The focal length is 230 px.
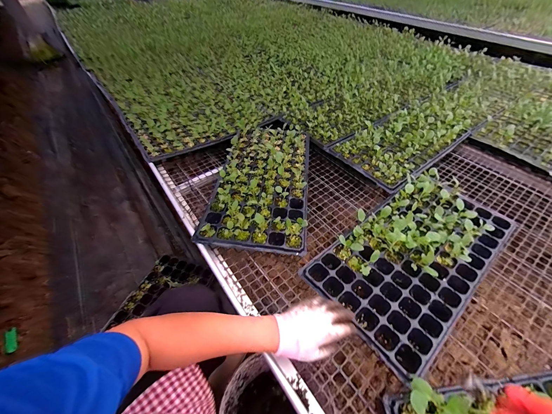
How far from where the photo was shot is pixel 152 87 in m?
1.099

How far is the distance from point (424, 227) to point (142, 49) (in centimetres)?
190.2

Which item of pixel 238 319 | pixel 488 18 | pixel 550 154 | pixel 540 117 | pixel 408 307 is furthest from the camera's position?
pixel 488 18

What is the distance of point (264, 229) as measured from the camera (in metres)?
0.596

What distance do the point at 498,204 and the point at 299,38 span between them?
5.111 feet

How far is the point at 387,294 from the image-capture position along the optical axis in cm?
51.6

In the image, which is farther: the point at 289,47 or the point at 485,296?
the point at 289,47

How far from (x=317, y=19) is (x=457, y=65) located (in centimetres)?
118.5

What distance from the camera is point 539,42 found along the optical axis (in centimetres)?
146.1

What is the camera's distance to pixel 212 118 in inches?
36.80

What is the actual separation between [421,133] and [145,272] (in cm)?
118.7

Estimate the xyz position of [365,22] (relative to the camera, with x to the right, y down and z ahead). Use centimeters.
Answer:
(67.6, -139.4, 176.7)

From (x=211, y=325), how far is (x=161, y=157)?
0.599 metres

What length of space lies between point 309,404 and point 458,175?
82.1cm

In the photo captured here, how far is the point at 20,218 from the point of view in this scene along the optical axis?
1.061m

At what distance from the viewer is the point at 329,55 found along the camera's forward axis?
138.2 cm

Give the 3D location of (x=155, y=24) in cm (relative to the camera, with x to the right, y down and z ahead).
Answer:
(-95.0, -143.7, 184.0)

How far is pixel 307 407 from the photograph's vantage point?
1.318 feet

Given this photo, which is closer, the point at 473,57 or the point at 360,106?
the point at 360,106

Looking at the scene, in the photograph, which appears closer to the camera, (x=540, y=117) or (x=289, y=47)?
(x=540, y=117)

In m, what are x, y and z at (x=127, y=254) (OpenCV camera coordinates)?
(-0.671, 0.216, 1.058)

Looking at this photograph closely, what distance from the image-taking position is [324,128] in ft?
2.952

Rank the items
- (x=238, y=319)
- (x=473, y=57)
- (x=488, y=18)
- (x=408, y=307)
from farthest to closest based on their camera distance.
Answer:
(x=488, y=18) → (x=473, y=57) → (x=408, y=307) → (x=238, y=319)
